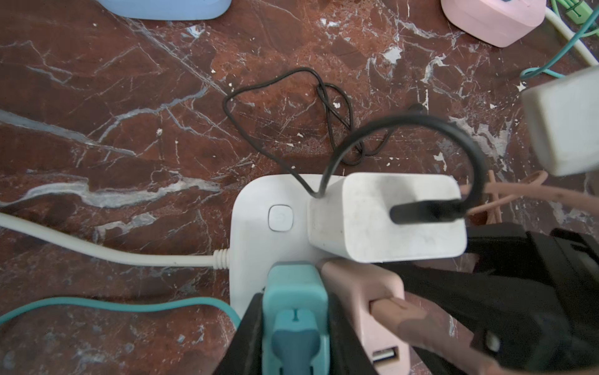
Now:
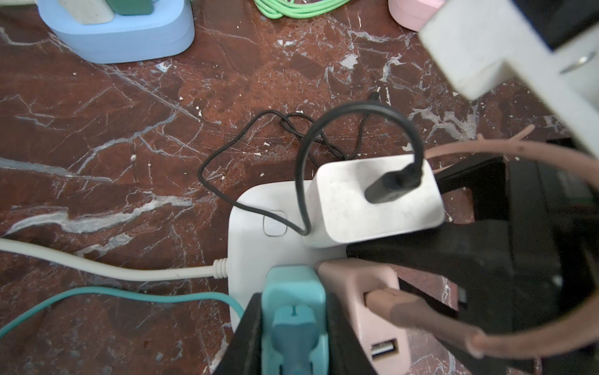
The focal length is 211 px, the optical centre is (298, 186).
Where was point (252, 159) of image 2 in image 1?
[284, 149]
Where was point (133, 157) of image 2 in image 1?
[159, 131]
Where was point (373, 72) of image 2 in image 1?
[415, 70]
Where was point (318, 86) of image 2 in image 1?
[358, 78]
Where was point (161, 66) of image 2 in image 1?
[193, 30]
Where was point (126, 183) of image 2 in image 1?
[151, 159]
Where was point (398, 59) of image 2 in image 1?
[442, 60]
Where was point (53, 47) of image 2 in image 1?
out of view
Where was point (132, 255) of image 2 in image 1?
[155, 237]
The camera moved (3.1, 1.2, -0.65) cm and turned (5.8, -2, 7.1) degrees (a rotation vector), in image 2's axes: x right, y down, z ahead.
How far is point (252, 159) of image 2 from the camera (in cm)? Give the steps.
Match in image 1: (284, 149)
Lens distortion: small
Without the rotation = (284, 149) rotated by (-5.8, 2, -7.1) degrees = (288, 172)
Disparity in x = 288 - 252 = 36 px
Pixels from centre = 288 - 298 = -10 px
Depth = (focal length * move right - pixels from centre * move ahead) / disparity = (211 * 3.1 - (-10) * (-0.65)) / 36 = (654.1 - 6.5) / 36 = 647.6 / 36 = 18.0 cm
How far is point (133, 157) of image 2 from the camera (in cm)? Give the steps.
Match in image 1: (159, 131)
Lens distortion: small
Without the rotation = (159, 131) rotated by (-5.8, 2, -7.1) degrees = (167, 171)
Disparity in x = 167 - 133 = 34 px
Pixels from centre = 167 - 298 = -131 px
Depth = (focal length * move right - pixels from centre * move ahead) / disparity = (211 * 3.1 - (-131) * (-0.65)) / 34 = (654.1 - 85.15) / 34 = 568.95 / 34 = 16.7 cm
